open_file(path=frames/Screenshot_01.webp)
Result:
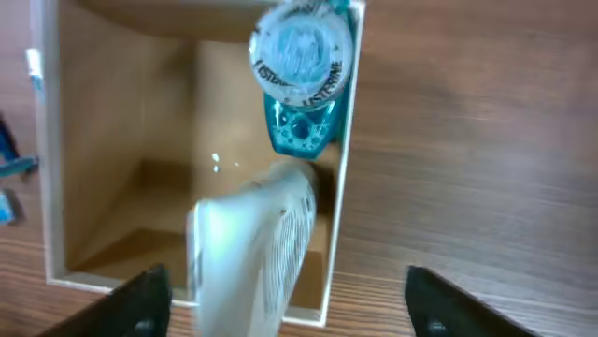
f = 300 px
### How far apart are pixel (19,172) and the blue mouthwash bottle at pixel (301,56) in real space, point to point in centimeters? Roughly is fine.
34

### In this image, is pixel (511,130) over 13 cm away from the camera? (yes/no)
Yes

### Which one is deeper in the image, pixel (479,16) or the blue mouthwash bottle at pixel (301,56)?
pixel (479,16)

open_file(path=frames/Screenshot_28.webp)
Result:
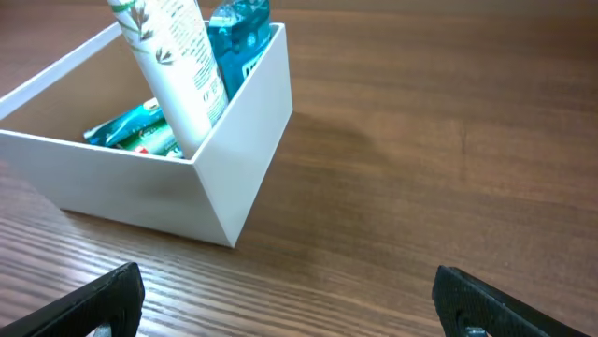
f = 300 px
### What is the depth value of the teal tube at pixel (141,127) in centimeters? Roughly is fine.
30

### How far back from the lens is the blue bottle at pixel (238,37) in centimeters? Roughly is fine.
23

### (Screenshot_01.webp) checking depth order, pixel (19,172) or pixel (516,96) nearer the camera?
pixel (516,96)

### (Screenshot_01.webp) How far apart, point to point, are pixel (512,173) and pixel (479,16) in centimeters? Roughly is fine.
13

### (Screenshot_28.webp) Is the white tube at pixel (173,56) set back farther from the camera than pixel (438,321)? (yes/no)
No

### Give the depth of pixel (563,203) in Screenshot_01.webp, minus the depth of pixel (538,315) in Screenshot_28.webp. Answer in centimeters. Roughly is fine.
19

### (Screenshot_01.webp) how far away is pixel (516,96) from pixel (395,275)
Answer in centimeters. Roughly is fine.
18

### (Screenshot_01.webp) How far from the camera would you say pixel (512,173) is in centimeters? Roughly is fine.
26

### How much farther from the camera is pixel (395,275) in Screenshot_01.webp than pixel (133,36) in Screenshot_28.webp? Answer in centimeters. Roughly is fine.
13

